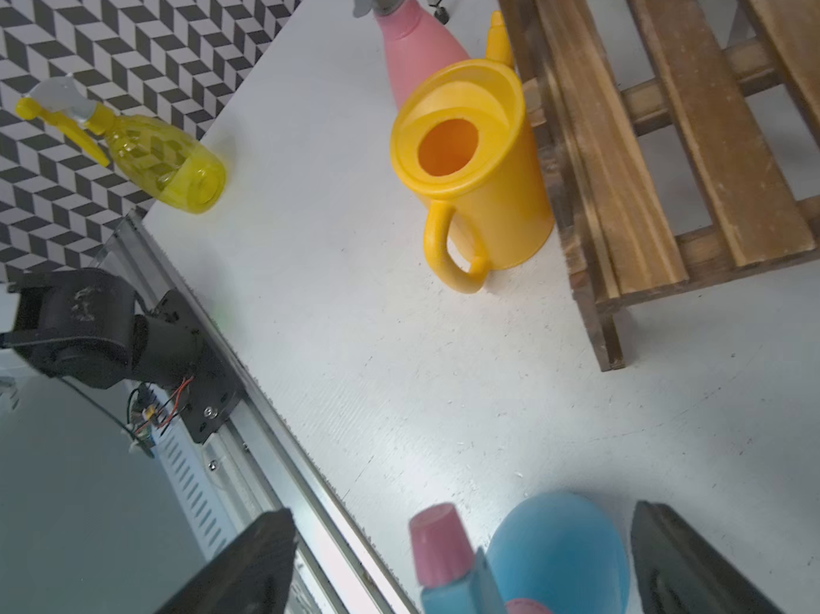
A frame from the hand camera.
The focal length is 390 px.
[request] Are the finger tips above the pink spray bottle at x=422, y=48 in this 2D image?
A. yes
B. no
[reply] B
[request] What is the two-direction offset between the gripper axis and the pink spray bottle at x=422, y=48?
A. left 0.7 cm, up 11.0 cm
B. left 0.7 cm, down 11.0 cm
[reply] A
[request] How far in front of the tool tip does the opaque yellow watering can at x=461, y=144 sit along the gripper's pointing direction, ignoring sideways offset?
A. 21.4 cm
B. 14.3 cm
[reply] A
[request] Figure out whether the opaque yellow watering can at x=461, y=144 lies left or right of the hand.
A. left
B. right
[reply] B
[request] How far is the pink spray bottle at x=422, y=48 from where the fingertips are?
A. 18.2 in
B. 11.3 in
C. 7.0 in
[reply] B
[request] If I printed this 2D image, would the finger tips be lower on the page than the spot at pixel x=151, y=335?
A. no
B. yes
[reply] B
